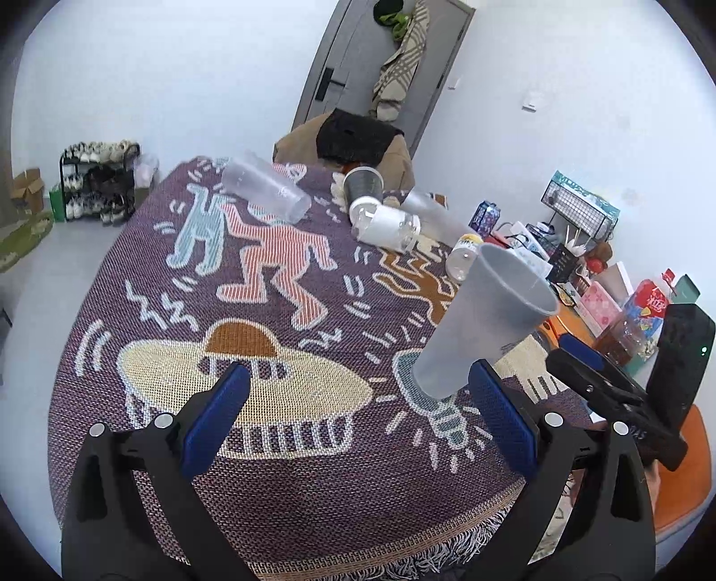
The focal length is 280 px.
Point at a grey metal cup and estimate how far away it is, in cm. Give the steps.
Position in the image: (364, 180)
Opposite edges: (343, 188), (383, 182)
Span in pixels = √((383 - 343)² + (188 - 182)²) = 40 px
True span ≈ 8.3 cm
Distance = focal length · true span / span in pixels = 280 · 8.3 / 40 = 58.1 cm
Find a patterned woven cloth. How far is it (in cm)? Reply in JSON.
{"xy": [344, 473], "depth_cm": 17.8}
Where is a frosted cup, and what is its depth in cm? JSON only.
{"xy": [500, 303], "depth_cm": 17.5}
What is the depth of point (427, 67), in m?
1.398
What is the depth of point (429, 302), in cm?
39.5
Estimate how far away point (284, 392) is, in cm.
21.8
